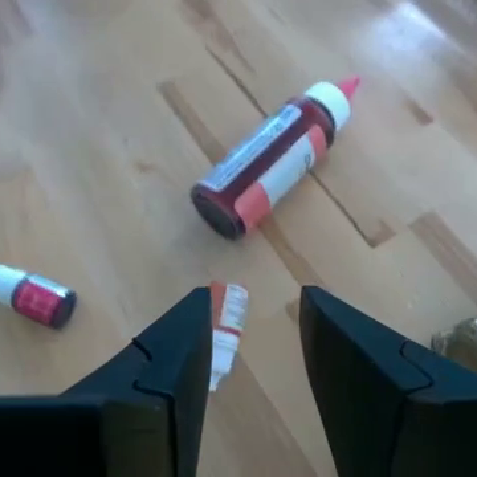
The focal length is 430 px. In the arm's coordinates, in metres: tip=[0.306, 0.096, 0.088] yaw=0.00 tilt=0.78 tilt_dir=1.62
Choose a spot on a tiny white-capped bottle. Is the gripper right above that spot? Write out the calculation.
Tiny white-capped bottle: pixel (225, 325)
Spot straight below the gripper: (256, 362)
Error right in the picture ≈ -0.014 m
Error up in the picture ≈ 0.015 m
Picture right, in the arm's axes = (cos(yaw), sin(yaw)) = (cos(0.00), sin(0.00)) = (1.000, 0.000)
Picture up, in the arm's axes = (-sin(yaw), cos(yaw)) = (0.000, 1.000)
Move = error right × picture right + error up × picture up = -0.014 × (1.000, 0.000) + 0.015 × (0.000, 1.000) = (-0.014, 0.015) m
Target = tip + move = (0.306, 0.096) + (-0.014, 0.015) = (0.292, 0.111) m
Distance to move = √((-0.014)² + 0.015²) = 0.021 m
Lined up (within 0.02 m)? 0.021 ≥ 0.02, so no
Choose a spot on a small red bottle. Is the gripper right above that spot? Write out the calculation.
Small red bottle: pixel (31, 297)
Spot straight below the gripper: (256, 362)
Error right in the picture ≈ -0.101 m
Error up in the picture ≈ 0.025 m
Picture right, in the arm's axes = (cos(yaw), sin(yaw)) = (cos(0.00), sin(0.00)) = (1.000, 0.000)
Picture up, in the arm's axes = (-sin(yaw), cos(yaw)) = (0.000, 1.000)
Move = error right × picture right + error up × picture up = -0.101 × (1.000, 0.000) + 0.025 × (0.000, 1.000) = (-0.101, 0.025) m
Target = tip + move = (0.306, 0.096) + (-0.101, 0.025) = (0.205, 0.121) m
Distance to move = √((-0.101)² + 0.025²) = 0.104 m
Lined up (within 0.02 m)? 0.104 ≥ 0.02, so no
